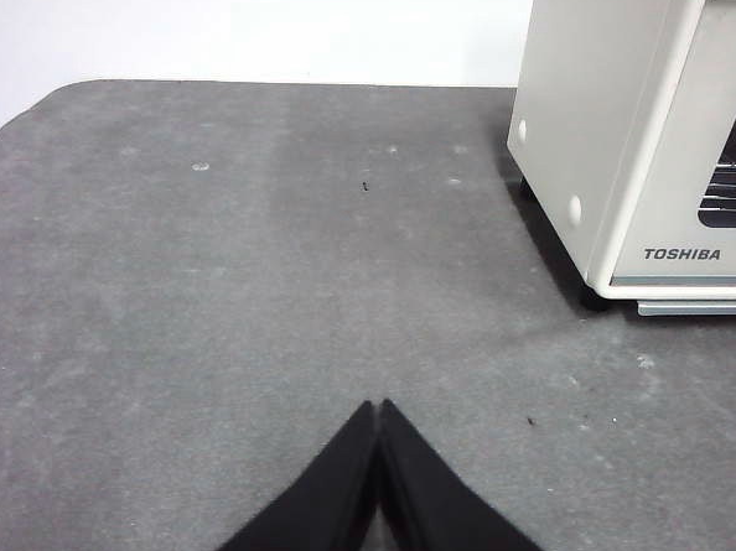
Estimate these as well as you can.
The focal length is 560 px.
Tell me which of the spot at column 455, row 203 and the spot at column 692, row 232 is more distant from the lens.
the spot at column 455, row 203
From where this photo was taken, how far away is the spot at column 701, row 384?
0.291 metres
The spot at column 356, row 76 or the spot at column 627, row 83: which one is nearer the camera?
the spot at column 627, row 83
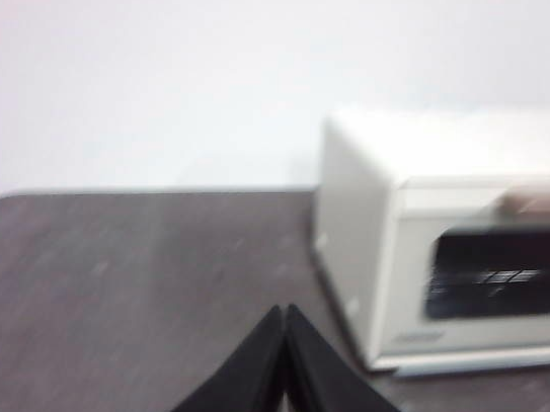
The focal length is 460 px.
Tell me which of the spot at column 413, row 345 and the spot at column 411, row 48 is more distant from the lens.
the spot at column 411, row 48
From where this photo was taken, how far away is the spot at column 406, row 55?
0.717 metres
The spot at column 434, row 357 or the spot at column 492, row 76: which one is nearer the camera?
the spot at column 434, row 357
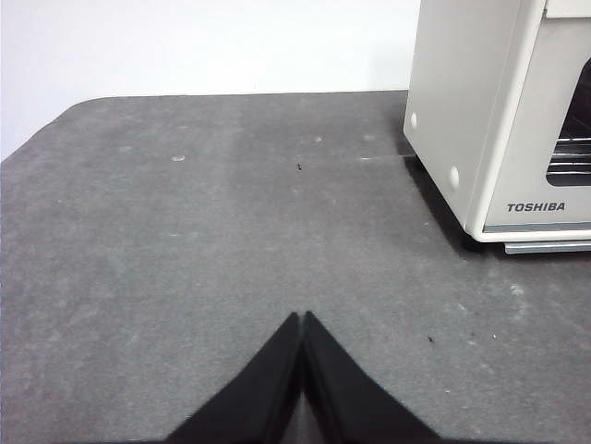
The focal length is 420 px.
Tell me which of the spot at column 287, row 87 and the spot at column 442, row 93 is more distant from the lens.
the spot at column 287, row 87
From where this photo was taken, how far away is the spot at column 295, row 207?
0.397 metres
The spot at column 416, row 140 or the spot at column 188, row 273: which one is nearer the camera?
the spot at column 188, row 273
